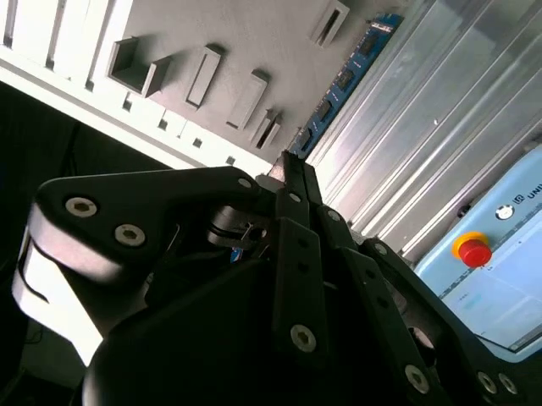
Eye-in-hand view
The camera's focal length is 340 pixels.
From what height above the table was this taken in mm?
The camera is at 336 mm.
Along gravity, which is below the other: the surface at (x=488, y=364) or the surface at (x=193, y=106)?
It's the surface at (x=193, y=106).
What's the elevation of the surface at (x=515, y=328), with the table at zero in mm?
Its height is 31 mm.
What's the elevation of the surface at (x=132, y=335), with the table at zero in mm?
Its height is 299 mm.
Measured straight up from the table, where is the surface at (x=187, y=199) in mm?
It's 255 mm up.
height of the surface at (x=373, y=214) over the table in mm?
Its height is 0 mm.
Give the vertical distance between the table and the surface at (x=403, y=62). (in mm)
Its height is 0 mm.
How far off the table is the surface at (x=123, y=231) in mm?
Its height is 277 mm.
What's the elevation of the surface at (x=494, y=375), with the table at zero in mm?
Its height is 280 mm.
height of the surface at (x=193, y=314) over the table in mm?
It's 290 mm up.
